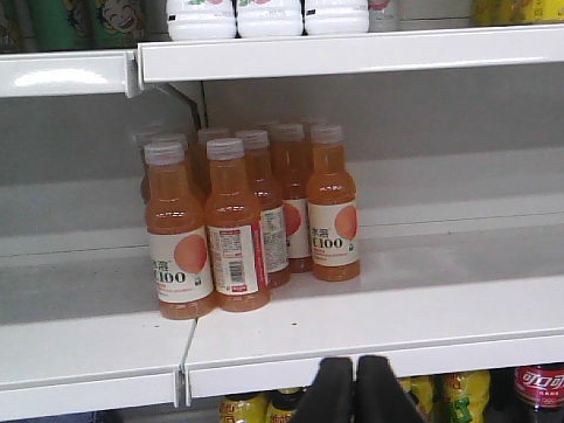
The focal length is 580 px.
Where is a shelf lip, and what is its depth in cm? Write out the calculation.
Pixel: (235, 59)
Edge pixels: (433, 31), (435, 68)
Apparent size = √((435 - 433)² + (68 - 31)²) = 37 px
True size ≈ 3.0 cm
Distance = focal length × true size / apparent size = 580 × 3.0 / 37 = 47.0 cm
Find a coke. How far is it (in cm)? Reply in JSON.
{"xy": [541, 386], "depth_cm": 79.5}
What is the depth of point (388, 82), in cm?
84.3
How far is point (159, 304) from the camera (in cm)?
71.1
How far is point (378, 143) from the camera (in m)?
0.875
